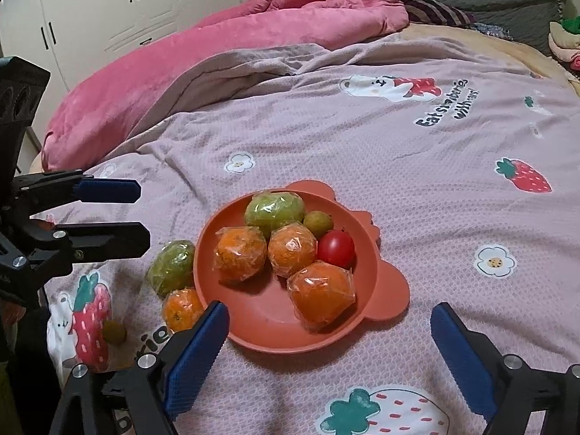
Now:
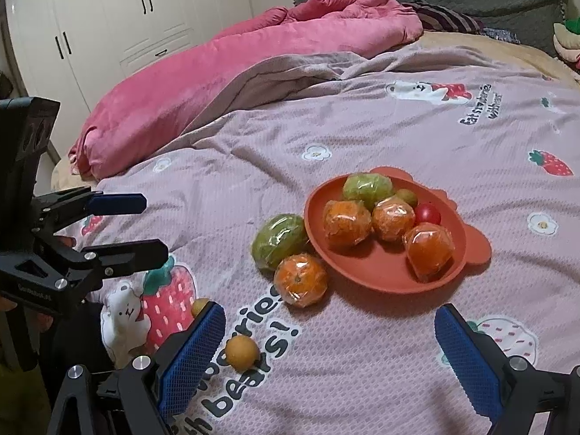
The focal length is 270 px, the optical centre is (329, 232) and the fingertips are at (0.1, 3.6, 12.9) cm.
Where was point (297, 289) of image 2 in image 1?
[175, 327]
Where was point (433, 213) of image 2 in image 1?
[342, 245]
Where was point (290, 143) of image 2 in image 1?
[217, 151]
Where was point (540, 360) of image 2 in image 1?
out of view
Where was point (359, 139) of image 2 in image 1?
[287, 146]
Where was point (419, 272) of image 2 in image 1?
[307, 322]
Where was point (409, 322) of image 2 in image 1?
[288, 378]
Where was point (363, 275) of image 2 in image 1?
[242, 320]
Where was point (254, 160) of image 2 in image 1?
[180, 170]
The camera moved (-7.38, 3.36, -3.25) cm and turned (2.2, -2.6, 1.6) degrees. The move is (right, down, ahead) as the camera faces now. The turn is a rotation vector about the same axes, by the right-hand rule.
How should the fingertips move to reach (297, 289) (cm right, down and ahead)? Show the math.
Match in image 1: (175, 327)
Lens distortion: too large to triangulate
Estimated depth ≈ 19.1 cm
Right of the camera ≈ -2.4 cm
Down from the camera ≈ 4.1 cm
Offset = (right, down, depth) - fingertips = (-2.4, 4.1, 19.1) - (0.1, 3.6, 12.9) = (-2.5, 0.5, 6.2) cm
If I closed now, would that point be between the fingertips? no
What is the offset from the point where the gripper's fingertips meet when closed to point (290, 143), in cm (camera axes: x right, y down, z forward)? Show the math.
Match in image 1: (217, 151)
Lens distortion: too large to triangulate
Estimated depth ≈ 34.2 cm
Right of the camera ≈ -5.2 cm
Down from the camera ≈ -11.8 cm
Offset = (right, down, depth) - fingertips = (-5.2, -11.8, 34.2) - (0.1, 3.6, 12.9) = (-5.3, -15.4, 21.3) cm
If I closed now, would that point be between the fingertips? no
